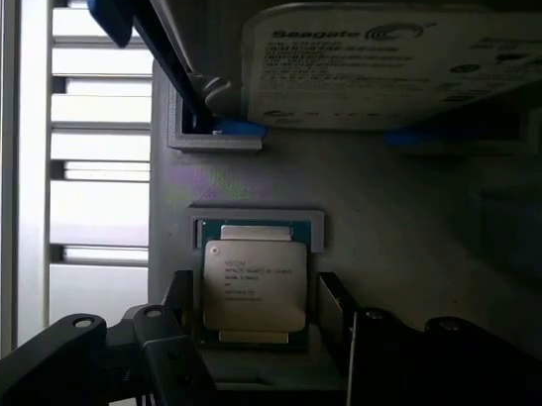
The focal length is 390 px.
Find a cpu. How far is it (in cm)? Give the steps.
Pixel: (255, 285)
Opposite edges: (253, 341), (256, 225)
Size in the image = sqrt((256 - 253)^2 + (341 - 225)^2) = 116 px
Actual size ≈ 4.7 cm
Depth = focal length * actual size / size in the image = 390 * 4.7 / 116 = 15.8 cm
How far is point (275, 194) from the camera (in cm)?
16.8
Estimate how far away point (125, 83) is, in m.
0.178
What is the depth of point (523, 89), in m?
0.089
